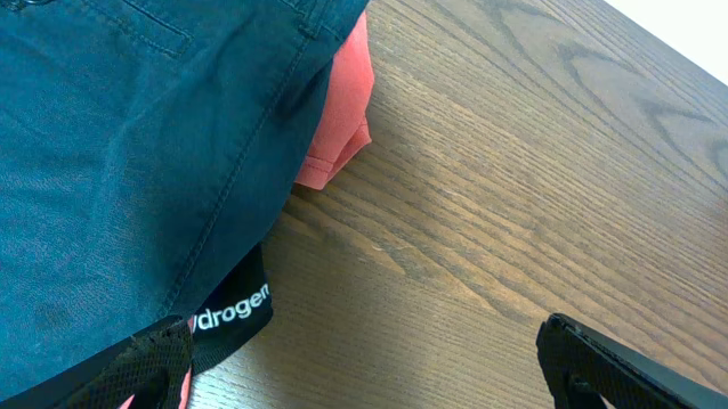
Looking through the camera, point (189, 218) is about 169 mm away.
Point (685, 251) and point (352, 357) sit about 331 mm from each other.
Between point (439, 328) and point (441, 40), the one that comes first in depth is point (439, 328).
